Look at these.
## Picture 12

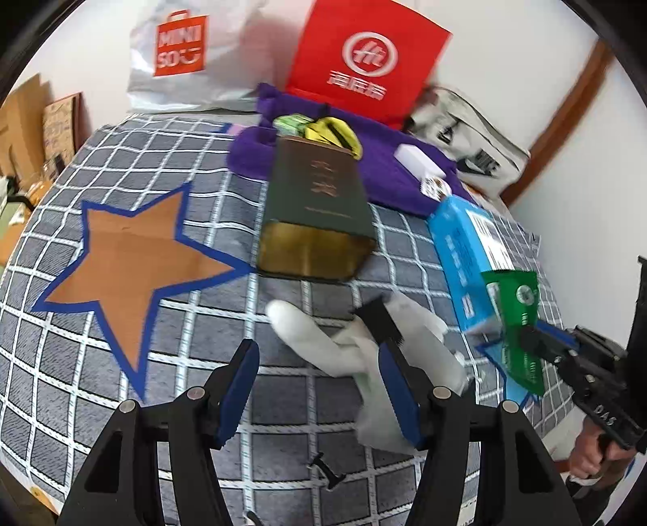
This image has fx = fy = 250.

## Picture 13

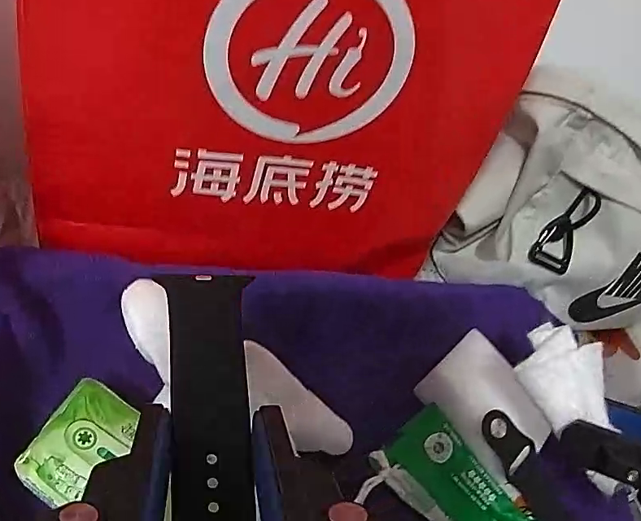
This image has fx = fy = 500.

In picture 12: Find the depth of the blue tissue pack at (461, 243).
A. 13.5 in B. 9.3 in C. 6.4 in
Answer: B
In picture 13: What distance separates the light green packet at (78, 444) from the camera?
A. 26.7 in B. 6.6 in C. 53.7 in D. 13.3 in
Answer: B
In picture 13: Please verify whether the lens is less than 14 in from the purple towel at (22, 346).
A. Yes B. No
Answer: A
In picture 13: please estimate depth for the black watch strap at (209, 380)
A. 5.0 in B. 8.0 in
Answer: A
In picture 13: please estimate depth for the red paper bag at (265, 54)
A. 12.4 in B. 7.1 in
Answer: B
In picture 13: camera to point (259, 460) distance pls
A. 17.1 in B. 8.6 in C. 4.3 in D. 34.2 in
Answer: C
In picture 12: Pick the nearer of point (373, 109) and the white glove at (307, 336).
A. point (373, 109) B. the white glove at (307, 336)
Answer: B
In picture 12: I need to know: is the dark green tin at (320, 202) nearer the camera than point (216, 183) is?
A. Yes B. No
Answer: A
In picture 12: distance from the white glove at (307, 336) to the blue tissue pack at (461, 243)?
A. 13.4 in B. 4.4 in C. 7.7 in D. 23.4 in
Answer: C
